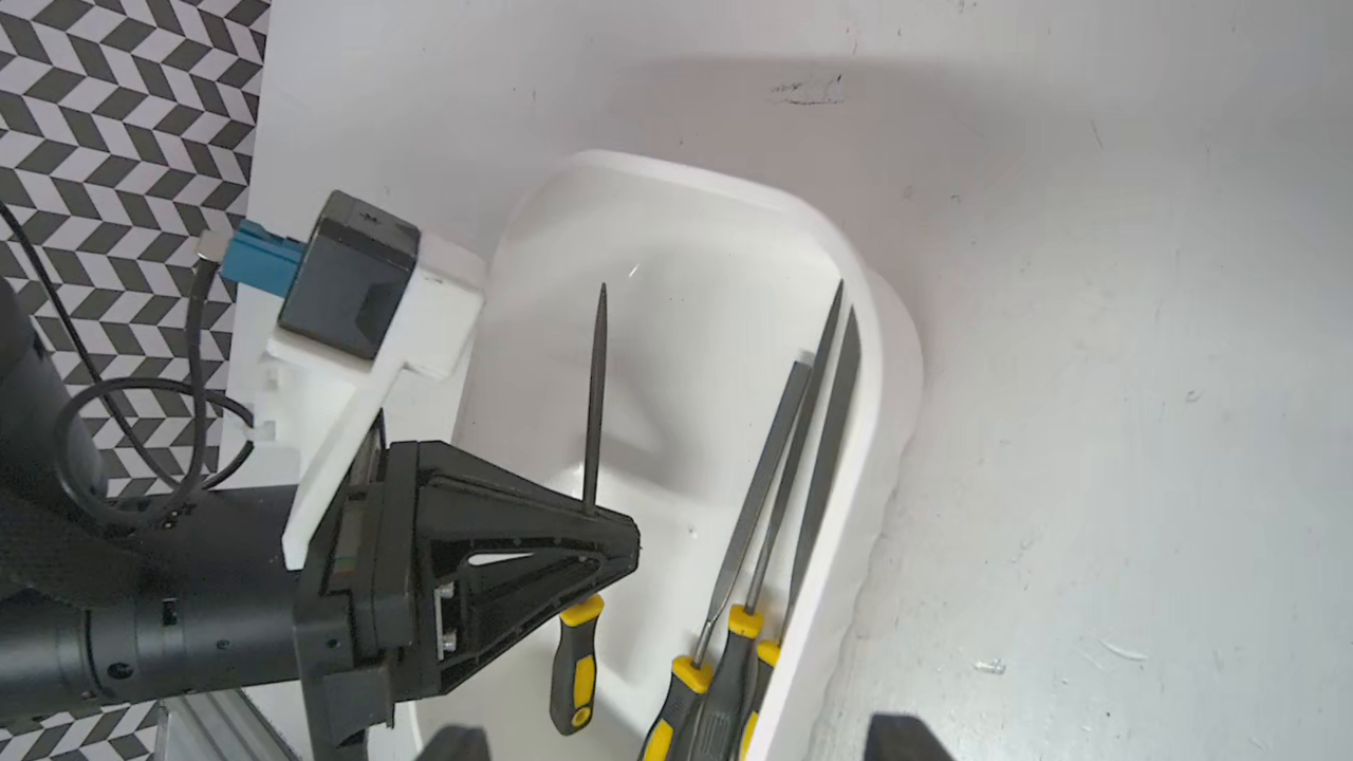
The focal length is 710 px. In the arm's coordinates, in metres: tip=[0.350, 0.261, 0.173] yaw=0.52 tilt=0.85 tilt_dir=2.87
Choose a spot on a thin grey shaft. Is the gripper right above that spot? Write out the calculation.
Thin grey shaft: at (800, 372)
Going straight down, the gripper lands at: (938, 549)
Gap right in the picture: about -0.044 m
Gap up in the picture: about 0.054 m
Picture right, in the arm's axes = (cos(yaw), sin(yaw)) = (cos(0.52), sin(0.52)) = (0.868, 0.497)
Picture up, in the arm's axes = (-sin(yaw), cos(yaw)) = (-0.497, 0.868)
Move = gap right * picture right + gap up * picture up = -0.044 * (0.868, 0.497) + 0.054 * (-0.497, 0.868) = (-0.065, 0.025) m
New position = tip + move = (0.350, 0.261) + (-0.065, 0.025) = (0.285, 0.286) m
Distance to move = sqrt((-0.065)^2 + 0.025^2) = 0.070 m
Lined up (within 0.02 m)? 0.070 >= 0.02, so no
